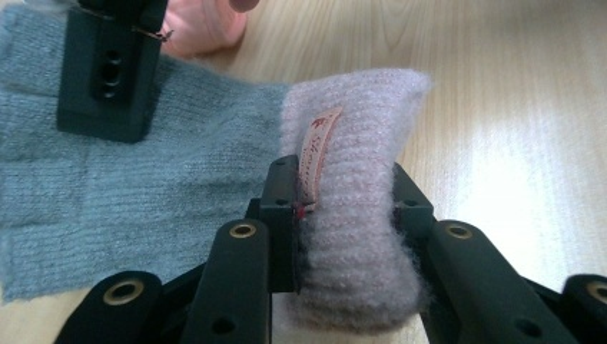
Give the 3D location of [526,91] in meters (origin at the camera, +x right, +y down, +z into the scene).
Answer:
(0.121, -0.044, 0.168)

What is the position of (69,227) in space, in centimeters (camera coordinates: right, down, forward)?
(-9.8, 2.3, 12.9)

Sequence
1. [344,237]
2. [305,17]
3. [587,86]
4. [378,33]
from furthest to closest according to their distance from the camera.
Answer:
1. [305,17]
2. [378,33]
3. [587,86]
4. [344,237]

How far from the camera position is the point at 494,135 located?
16.1cm

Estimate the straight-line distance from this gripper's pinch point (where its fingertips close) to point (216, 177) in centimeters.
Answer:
5.0

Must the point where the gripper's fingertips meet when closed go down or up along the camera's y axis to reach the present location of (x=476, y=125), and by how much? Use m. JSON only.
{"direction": "up", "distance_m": 0.033}

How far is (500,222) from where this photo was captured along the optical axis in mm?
142

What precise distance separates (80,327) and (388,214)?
0.066m

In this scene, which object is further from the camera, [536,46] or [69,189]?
[536,46]

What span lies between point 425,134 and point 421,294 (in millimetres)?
114

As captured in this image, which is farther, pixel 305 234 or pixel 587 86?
pixel 587 86

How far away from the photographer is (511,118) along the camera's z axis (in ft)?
0.534

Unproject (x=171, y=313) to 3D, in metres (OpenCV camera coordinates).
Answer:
(-0.027, 0.028, 0.063)

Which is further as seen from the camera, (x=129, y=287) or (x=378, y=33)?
(x=378, y=33)

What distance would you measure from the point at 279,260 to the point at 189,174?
6.8cm

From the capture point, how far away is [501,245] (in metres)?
0.138

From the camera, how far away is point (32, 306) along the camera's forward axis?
0.572 feet

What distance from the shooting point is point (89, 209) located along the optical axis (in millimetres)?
130

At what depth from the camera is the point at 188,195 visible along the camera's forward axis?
12.9cm

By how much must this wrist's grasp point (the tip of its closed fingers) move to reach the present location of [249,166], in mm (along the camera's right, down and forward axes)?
(-33, -10, 24)

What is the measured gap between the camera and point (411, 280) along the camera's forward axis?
0.075 metres

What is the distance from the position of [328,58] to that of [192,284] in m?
0.177

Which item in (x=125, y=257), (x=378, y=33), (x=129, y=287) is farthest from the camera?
(x=378, y=33)

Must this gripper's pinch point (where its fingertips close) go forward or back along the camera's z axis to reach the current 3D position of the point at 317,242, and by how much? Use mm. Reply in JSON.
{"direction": "back", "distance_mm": 28}

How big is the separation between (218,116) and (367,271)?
0.111 meters

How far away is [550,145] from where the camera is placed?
0.500 ft

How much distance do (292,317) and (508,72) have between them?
176 millimetres
